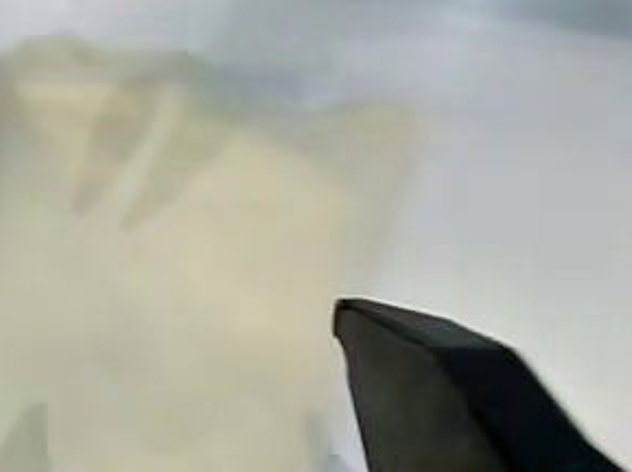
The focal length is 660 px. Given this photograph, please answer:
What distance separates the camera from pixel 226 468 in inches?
5.90

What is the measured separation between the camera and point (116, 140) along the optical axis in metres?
0.259

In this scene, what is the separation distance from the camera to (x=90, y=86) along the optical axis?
287 millimetres

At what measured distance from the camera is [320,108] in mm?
304

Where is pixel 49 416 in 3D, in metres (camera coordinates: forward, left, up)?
(0.151, 0.065, -0.044)

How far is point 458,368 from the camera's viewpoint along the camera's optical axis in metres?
0.072

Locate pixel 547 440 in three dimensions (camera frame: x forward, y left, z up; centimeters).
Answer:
(6.4, -2.1, -1.9)

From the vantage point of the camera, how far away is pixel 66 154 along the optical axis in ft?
0.809

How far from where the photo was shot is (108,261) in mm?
205

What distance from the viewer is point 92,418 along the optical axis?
0.154 meters

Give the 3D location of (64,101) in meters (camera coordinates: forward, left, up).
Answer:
(0.274, 0.106, 0.058)

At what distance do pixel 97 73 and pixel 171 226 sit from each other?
0.112m

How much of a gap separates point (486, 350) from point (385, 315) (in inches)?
0.76

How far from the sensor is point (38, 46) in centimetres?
30.6
